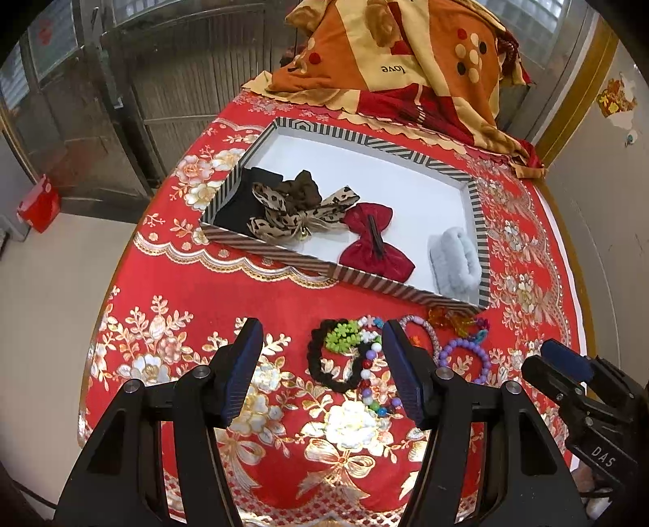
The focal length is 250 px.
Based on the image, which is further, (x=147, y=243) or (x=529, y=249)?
(x=529, y=249)

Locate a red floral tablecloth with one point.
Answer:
[183, 304]

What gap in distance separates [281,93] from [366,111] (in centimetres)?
18.8

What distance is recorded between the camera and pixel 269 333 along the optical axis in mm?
232

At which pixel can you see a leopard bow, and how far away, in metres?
[292, 211], 0.250 metres

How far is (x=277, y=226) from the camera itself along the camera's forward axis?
0.794ft

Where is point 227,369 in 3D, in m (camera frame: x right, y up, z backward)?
(-0.034, -0.037, -0.080)

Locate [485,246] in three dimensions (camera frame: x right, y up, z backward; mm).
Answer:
(209, 24, -268)

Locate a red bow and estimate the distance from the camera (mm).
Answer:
[375, 243], 268 mm

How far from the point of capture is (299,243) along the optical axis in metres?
0.278

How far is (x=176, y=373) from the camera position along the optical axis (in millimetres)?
200

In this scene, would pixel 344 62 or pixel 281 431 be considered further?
pixel 344 62

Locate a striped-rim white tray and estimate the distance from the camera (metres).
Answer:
(280, 253), 0.243 metres

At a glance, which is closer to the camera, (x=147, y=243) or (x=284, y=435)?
(x=284, y=435)

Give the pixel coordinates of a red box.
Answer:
(39, 203)

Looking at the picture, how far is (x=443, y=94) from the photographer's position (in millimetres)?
414

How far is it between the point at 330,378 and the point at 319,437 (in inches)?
2.35

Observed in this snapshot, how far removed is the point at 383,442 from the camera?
0.625ft

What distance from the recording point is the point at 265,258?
0.264 m

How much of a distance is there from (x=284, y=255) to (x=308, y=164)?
0.168 metres

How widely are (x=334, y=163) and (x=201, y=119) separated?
782 millimetres

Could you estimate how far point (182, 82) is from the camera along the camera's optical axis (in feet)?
2.042

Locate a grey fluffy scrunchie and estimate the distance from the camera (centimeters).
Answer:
(456, 264), 24.0 centimeters
